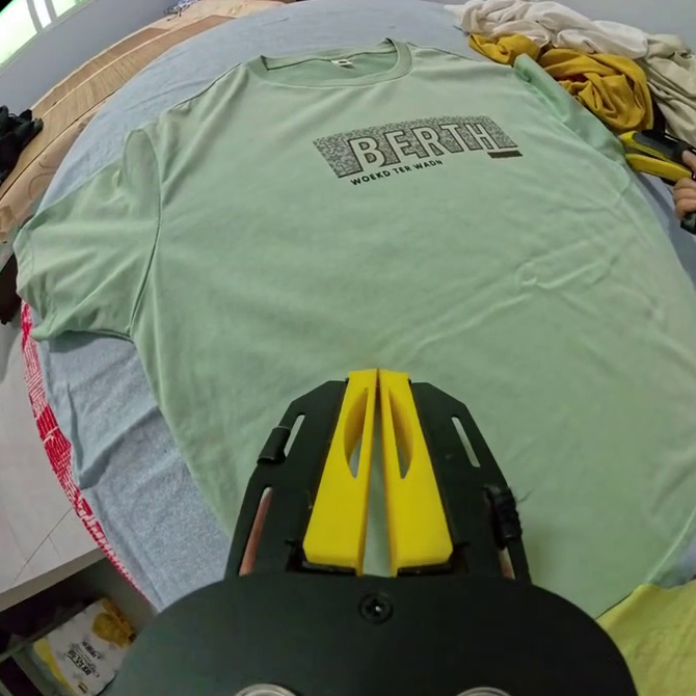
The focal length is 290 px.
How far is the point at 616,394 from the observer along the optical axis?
0.582 ft

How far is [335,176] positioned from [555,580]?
36.0cm

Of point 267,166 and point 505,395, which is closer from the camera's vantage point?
point 505,395

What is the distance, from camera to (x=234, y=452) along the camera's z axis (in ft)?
0.527

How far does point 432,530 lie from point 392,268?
167mm

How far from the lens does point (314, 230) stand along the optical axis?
0.200 metres

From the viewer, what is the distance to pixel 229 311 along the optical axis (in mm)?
181

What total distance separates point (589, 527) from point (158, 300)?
1.179 ft

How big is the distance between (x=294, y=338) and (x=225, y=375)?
48 millimetres

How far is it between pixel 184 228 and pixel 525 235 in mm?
270

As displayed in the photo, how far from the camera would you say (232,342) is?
176mm

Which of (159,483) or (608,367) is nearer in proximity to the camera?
(159,483)

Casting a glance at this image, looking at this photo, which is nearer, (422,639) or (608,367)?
(422,639)

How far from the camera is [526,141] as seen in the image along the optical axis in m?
0.248

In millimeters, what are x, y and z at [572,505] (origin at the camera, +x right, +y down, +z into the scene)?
(165, 113, 154)

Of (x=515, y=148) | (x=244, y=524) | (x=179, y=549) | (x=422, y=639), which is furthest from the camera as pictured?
(x=515, y=148)

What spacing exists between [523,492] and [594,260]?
224mm

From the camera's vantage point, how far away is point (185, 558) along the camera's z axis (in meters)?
0.144

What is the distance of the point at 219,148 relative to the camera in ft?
0.725

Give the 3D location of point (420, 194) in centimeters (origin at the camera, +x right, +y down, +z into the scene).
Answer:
(5.5, -12.3, 21.4)

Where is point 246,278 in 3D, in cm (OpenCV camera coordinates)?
(-6.7, -4.6, 18.8)

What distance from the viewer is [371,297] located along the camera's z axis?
0.617ft

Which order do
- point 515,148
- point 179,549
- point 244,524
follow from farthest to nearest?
point 515,148 → point 179,549 → point 244,524
